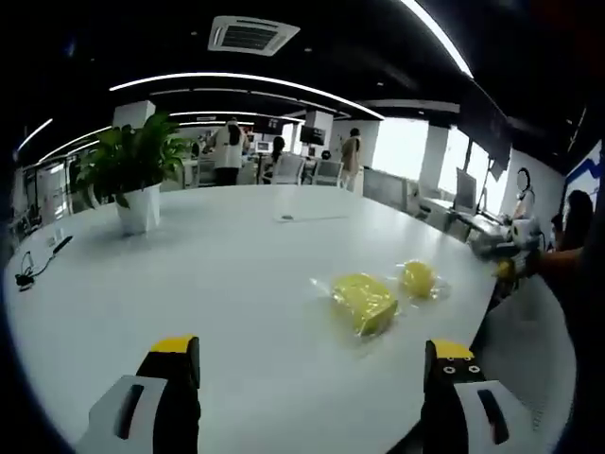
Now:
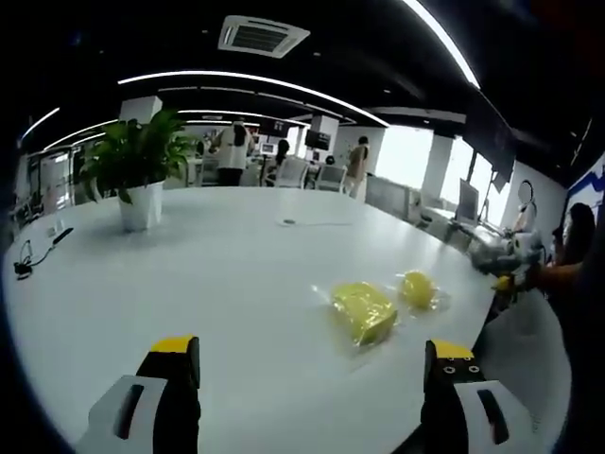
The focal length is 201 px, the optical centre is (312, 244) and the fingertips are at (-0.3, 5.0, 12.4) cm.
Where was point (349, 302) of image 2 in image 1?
[349, 293]
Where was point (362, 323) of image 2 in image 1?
[363, 314]
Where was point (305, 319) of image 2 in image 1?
[305, 312]
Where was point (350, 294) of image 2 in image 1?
[350, 285]
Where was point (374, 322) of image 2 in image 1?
[375, 312]
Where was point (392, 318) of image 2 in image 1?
[393, 308]
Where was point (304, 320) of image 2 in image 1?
[304, 313]
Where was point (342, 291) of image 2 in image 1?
[342, 283]
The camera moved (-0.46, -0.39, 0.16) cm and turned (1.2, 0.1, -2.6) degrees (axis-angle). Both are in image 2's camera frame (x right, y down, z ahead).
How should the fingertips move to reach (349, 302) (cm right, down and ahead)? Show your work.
Same point in image 1: (349, 293)
Lens distortion: small
With the camera's turn undone = (349, 293) rotated by (-1.2, -0.1, 2.6) degrees = (346, 299)
Disparity in x = 346 - 349 = -3 px, too small to triangulate
Depth by eye ≈ 27.5 cm
Right of the camera ≈ 5.3 cm
Down from the camera ≈ 8.2 cm
Offset = (right, down, depth) - fingertips = (5.3, 8.2, 27.5) - (-0.3, 5.0, 12.4) = (5.6, 3.2, 15.1) cm
Is that point where the fingertips would close? no
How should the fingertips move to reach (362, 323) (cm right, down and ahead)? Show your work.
Same point in image 1: (363, 314)
Lens distortion: small
With the camera's turn undone = (363, 314) rotated by (-1.2, -0.1, 2.6) degrees = (360, 321)
Disparity in x = 360 - 362 = -2 px, too small to triangulate
Depth by eye ≈ 24.0 cm
Right of the camera ≈ 6.5 cm
Down from the camera ≈ 10.3 cm
Offset = (right, down, depth) - fingertips = (6.5, 10.3, 24.0) - (-0.3, 5.0, 12.4) = (6.8, 5.3, 11.6) cm
Is that point where the fingertips would close? no
